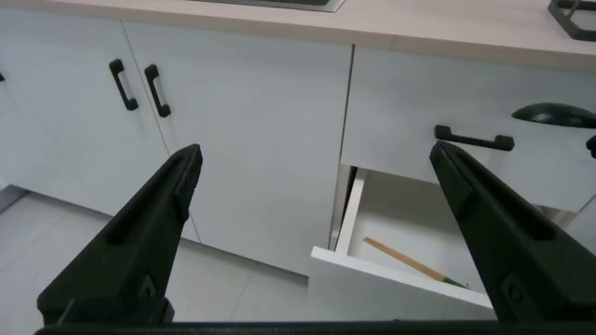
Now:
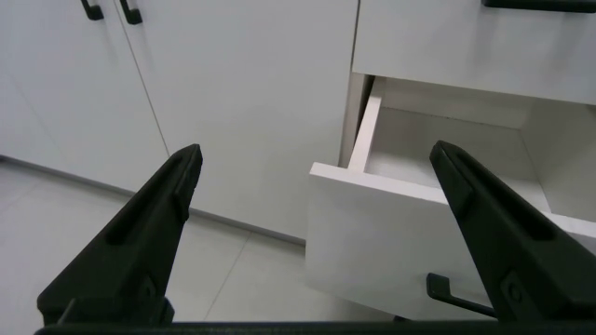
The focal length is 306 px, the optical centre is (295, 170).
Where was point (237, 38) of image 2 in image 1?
[248, 132]
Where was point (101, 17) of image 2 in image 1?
[136, 106]
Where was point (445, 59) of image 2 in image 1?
[412, 162]
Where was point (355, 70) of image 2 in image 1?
[342, 161]
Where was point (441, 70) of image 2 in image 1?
[409, 168]
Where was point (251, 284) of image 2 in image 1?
[257, 311]
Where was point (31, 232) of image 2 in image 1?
[62, 262]
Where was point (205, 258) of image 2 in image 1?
[216, 287]
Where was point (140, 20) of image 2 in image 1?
[169, 113]
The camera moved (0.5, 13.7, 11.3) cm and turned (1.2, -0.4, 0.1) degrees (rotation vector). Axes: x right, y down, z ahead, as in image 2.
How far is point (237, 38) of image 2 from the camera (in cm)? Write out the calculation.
Match in image 1: (248, 132)
Lens distortion: small
With the camera's turn undone = (248, 132) rotated by (-1.2, 0.4, -0.1) degrees = (250, 139)
Shift in y = 139 - 38 = 101 px
Pixels from centre = 139 - 170 = -31 px
Depth = (focal length × move down - pixels from centre × move ahead) / shift = (306 × 13.7 - (-31) × 11.3) / 101 = (4192.2 - (-350.3)) / 101 = 4542.5 / 101 = 45.0 cm
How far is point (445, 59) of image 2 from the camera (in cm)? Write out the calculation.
Match in image 1: (412, 162)
Lens distortion: small
With the camera's turn undone = (412, 162) rotated by (-1.2, 0.4, -0.1) degrees = (414, 168)
Shift in y = 168 - 59 = 109 px
Pixels from centre = 168 - 170 = -2 px
Depth = (focal length × move down - pixels from centre × move ahead) / shift = (306 × 13.7 - (-2) × 11.3) / 109 = (4192.2 - (-22.6)) / 109 = 4214.8 / 109 = 38.7 cm
